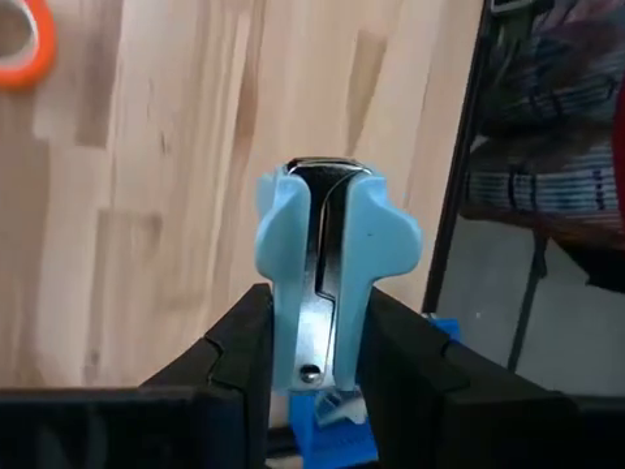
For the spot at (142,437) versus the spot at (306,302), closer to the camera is the spot at (142,437).
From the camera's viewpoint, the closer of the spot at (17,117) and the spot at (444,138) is the spot at (17,117).
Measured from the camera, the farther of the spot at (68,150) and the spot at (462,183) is the spot at (462,183).
